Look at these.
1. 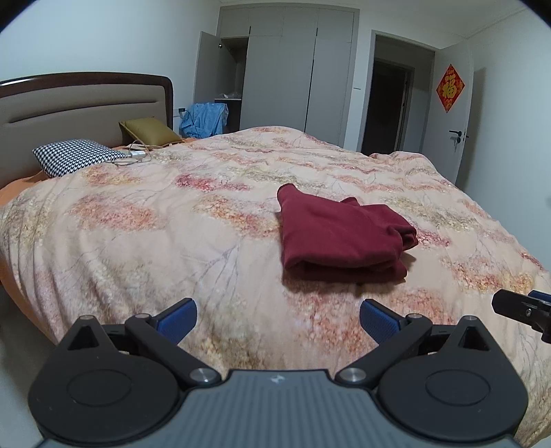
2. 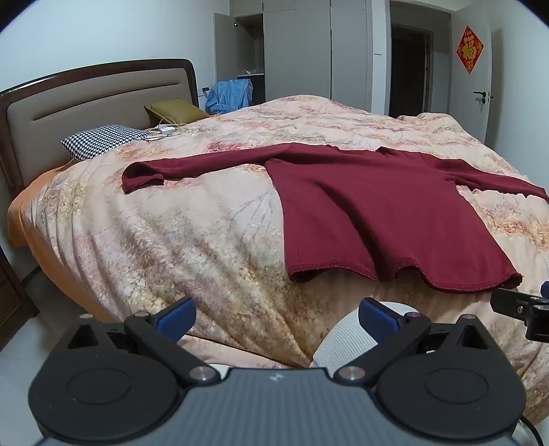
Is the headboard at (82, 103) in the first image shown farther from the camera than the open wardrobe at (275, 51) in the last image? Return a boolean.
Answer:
false
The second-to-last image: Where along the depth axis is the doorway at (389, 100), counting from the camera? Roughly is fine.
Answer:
3.6 metres
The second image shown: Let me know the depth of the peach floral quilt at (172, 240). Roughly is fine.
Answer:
0.4 metres
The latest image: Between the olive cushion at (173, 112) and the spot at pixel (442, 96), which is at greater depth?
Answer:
the spot at pixel (442, 96)
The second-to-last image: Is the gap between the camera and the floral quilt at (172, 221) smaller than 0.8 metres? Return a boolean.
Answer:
true
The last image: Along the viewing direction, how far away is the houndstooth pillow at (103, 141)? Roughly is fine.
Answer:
0.9 metres
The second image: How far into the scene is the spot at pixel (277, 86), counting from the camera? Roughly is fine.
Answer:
2.8 metres
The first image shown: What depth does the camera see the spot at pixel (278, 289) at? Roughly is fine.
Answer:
0.3 metres
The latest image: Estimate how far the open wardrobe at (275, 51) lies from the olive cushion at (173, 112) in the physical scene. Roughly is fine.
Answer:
1.8 metres
